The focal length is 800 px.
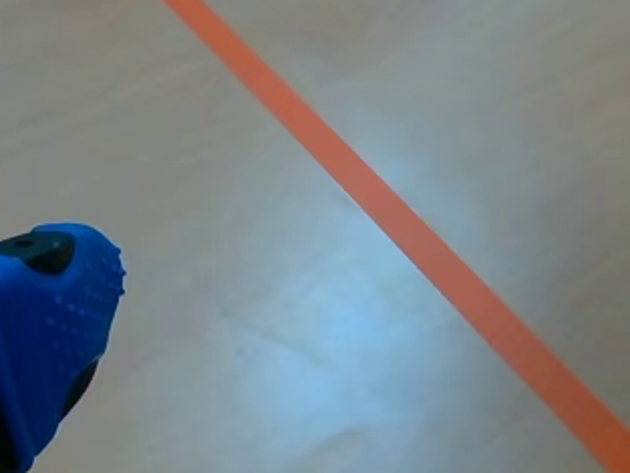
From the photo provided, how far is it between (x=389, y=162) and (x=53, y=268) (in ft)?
1.063

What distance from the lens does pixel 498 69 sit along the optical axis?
454mm

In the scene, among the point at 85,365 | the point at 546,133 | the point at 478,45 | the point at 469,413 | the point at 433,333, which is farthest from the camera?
the point at 478,45

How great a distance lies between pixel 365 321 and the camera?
1.159ft

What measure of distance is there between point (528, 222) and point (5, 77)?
0.297 meters

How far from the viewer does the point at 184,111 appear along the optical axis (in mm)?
434

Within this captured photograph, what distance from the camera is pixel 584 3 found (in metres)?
0.492

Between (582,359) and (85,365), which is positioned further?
(582,359)

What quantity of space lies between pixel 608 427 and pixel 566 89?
0.206 m

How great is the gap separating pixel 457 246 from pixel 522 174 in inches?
2.39

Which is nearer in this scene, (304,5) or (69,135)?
(69,135)

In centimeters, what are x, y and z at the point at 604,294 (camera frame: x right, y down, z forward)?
(13.5, 2.7, 36.0)

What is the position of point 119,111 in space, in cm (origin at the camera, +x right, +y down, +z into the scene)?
(-10.5, -6.8, 43.4)

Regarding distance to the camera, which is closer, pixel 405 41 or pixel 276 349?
pixel 276 349

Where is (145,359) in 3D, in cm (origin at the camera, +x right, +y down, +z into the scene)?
(-7.2, 5.2, 34.5)

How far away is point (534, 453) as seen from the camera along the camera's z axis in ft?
1.033

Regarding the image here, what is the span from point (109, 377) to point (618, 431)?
21.3 cm

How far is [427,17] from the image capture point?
0.483m

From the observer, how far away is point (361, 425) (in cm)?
32.4

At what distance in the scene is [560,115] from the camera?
16.99 inches

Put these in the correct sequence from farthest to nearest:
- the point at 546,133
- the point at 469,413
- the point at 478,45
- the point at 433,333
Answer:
the point at 478,45 → the point at 546,133 → the point at 433,333 → the point at 469,413

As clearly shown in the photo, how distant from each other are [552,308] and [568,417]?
0.174 feet

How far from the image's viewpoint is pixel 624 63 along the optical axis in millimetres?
457
